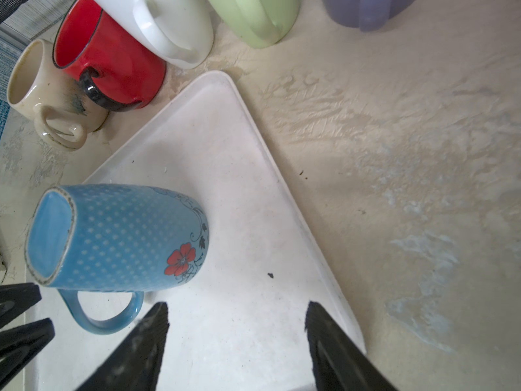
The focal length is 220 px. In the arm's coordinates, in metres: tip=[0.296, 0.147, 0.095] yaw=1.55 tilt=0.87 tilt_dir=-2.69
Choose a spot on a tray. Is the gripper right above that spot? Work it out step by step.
Tray: at (237, 342)
Where the gripper would land: (284, 295)
Offset right in the picture ≈ -0.039 m
Offset up in the picture ≈ -0.034 m
Picture right, in the arm's axes = (cos(yaw), sin(yaw)) = (cos(1.55), sin(1.55)) = (0.021, 1.000)
Picture up, in the arm's axes = (-sin(yaw), cos(yaw)) = (-1.000, 0.021)
Move = offset right * picture right + offset up * picture up = -0.039 * (0.021, 1.000) + (-0.034) * (-1.000, 0.021) = (0.033, -0.040) m
Target = tip + move = (0.296, 0.147) + (0.033, -0.040) = (0.329, 0.107) m
Length of the move = sqrt(0.033^2 + (-0.040)^2) = 0.052 m
Lined up (within 0.02 m)? 0.052 >= 0.02, so no
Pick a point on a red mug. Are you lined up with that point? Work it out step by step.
Red mug: at (118, 71)
Where the gripper would land: (284, 295)
Offset right in the picture ≈ -0.151 m
Offset up in the picture ≈ 0.205 m
Picture right, in the arm's axes = (cos(yaw), sin(yaw)) = (cos(1.55), sin(1.55)) = (0.021, 1.000)
Picture up, in the arm's axes = (-sin(yaw), cos(yaw)) = (-1.000, 0.021)
Move = offset right * picture right + offset up * picture up = -0.151 * (0.021, 1.000) + 0.205 * (-1.000, 0.021) = (-0.208, -0.147) m
Target = tip + move = (0.296, 0.147) + (-0.208, -0.147) = (0.088, 0.000) m
Length of the move = sqrt((-0.208)^2 + (-0.147)^2) = 0.255 m
Lined up (within 0.02 m)? 0.255 >= 0.02, so no
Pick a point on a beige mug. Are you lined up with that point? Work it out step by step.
Beige mug: at (46, 95)
Where the gripper would land: (284, 295)
Offset right in the picture ≈ -0.243 m
Offset up in the picture ≈ 0.194 m
Picture right, in the arm's axes = (cos(yaw), sin(yaw)) = (cos(1.55), sin(1.55)) = (0.021, 1.000)
Picture up, in the arm's axes = (-sin(yaw), cos(yaw)) = (-1.000, 0.021)
Move = offset right * picture right + offset up * picture up = -0.243 * (0.021, 1.000) + 0.194 * (-1.000, 0.021) = (-0.199, -0.239) m
Target = tip + move = (0.296, 0.147) + (-0.199, -0.239) = (0.097, -0.092) m
Length of the move = sqrt((-0.199)^2 + (-0.239)^2) = 0.311 m
Lined up (within 0.02 m)? 0.311 >= 0.02, so no
